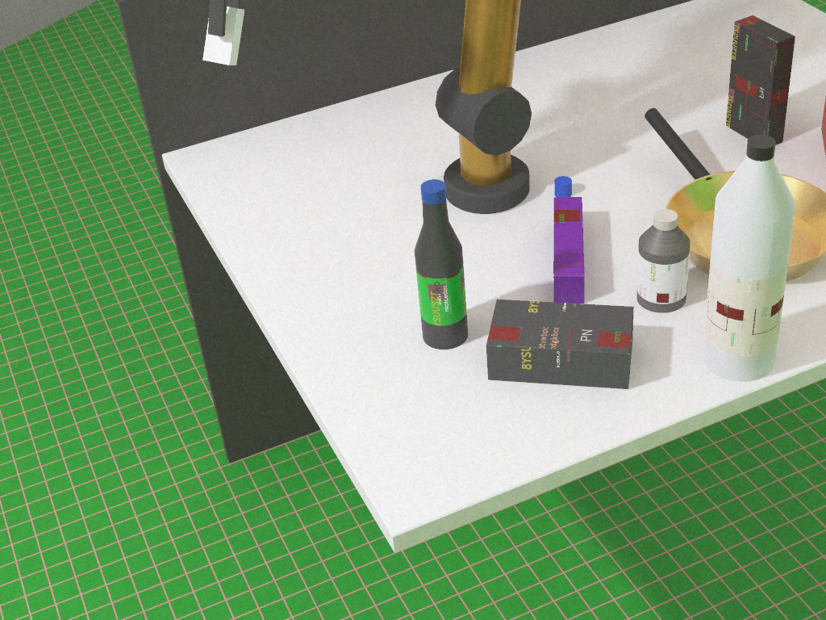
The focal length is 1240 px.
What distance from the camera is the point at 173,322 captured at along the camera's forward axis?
113.65 inches

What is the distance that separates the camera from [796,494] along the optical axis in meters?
2.317

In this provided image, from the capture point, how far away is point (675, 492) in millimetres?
2344

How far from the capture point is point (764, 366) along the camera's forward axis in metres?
1.507

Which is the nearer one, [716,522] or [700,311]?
[700,311]

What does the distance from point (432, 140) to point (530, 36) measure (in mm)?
360

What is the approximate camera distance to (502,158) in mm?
1827

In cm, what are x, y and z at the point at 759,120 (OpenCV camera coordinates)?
(53.3, -29.1, 191.3)

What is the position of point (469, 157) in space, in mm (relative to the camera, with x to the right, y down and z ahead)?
(82, -225, 1826)

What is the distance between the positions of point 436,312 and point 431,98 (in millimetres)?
680

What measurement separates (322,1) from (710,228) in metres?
0.744

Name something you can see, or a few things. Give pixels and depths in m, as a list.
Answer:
- cylinder (563,186): 1.850 m
- box (227,43): 1.527 m

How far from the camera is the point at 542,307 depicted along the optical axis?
1.569m

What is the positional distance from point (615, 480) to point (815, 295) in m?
0.835

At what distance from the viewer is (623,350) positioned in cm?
149.1

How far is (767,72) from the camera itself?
73.09 inches

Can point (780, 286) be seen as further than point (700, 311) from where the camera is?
No

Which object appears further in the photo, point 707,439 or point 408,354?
point 707,439
